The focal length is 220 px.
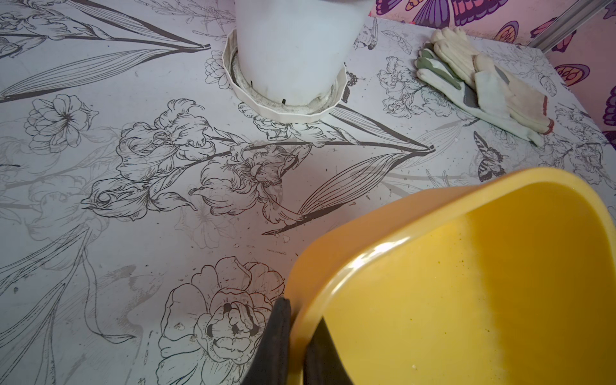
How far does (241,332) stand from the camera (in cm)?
18.1

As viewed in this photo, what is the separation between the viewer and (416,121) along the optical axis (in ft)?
1.091

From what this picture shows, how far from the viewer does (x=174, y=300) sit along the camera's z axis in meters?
0.179

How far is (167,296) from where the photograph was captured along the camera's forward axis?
0.587 feet

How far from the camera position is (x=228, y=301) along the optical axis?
0.187 m

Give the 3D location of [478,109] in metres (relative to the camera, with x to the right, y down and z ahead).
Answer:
(0.304, -0.126, 0.366)

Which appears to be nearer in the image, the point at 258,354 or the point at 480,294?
the point at 258,354

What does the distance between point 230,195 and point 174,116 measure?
11.0cm

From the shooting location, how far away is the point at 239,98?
0.271m

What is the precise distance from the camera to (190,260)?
192 millimetres

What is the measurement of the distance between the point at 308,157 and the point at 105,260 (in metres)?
0.211

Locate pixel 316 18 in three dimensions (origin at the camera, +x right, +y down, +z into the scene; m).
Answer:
(0.014, -0.135, 0.183)

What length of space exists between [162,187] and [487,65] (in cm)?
54.7

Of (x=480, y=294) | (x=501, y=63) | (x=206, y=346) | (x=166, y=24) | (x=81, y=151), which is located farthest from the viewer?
(x=501, y=63)

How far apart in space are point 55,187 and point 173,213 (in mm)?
101

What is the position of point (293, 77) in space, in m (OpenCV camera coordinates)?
(-0.008, -0.116, 0.239)

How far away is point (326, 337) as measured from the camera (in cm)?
6.3

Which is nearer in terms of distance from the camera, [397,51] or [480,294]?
[480,294]

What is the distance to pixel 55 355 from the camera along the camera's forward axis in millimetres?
152

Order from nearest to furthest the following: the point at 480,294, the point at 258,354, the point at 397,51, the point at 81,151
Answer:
1. the point at 258,354
2. the point at 480,294
3. the point at 81,151
4. the point at 397,51

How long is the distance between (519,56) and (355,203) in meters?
0.586

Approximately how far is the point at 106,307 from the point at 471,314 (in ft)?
0.881

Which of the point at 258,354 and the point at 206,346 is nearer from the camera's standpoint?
the point at 258,354
